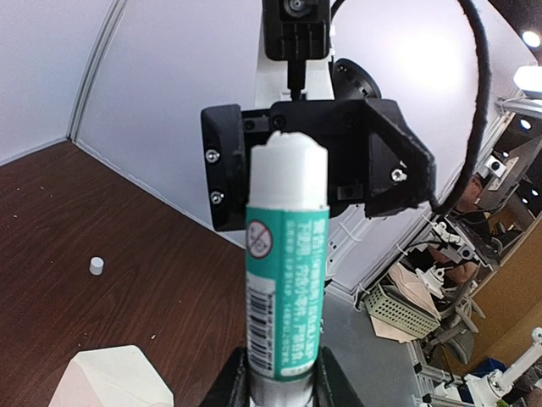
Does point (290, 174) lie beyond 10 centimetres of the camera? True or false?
False.

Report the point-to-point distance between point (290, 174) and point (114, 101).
80.7 centimetres.

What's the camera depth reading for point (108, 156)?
73.0 centimetres.

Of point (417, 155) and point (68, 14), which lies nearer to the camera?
Point (417, 155).

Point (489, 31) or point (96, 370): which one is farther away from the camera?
Point (489, 31).

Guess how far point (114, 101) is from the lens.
66.2 centimetres.

